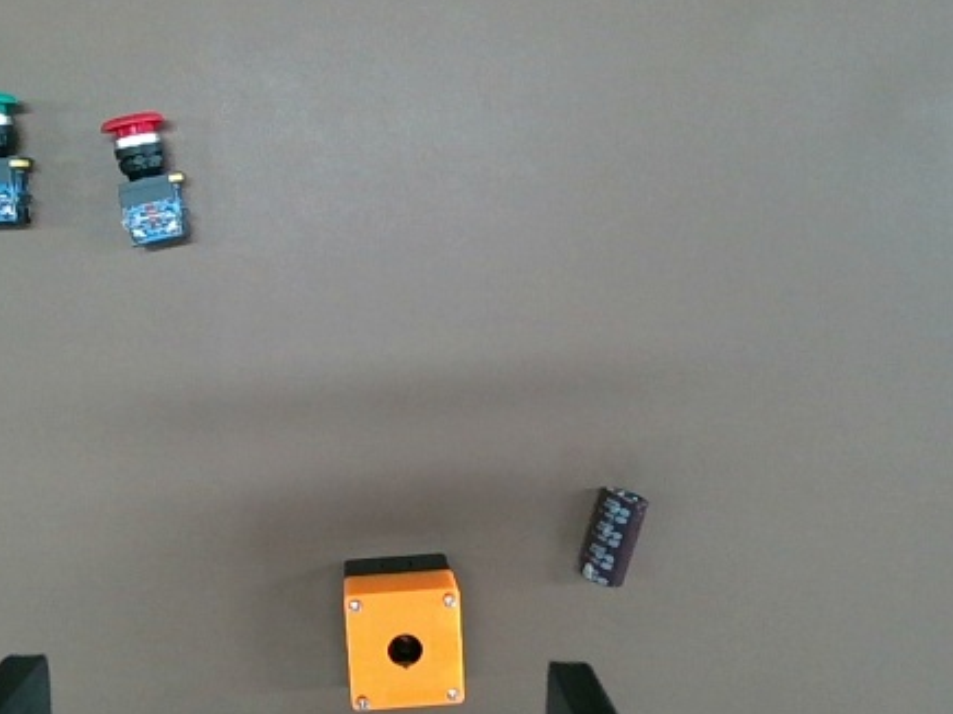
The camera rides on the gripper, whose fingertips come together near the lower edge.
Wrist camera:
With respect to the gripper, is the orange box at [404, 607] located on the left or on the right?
right
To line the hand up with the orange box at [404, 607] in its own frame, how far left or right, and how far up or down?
right 0.040 m, then down 0.129 m
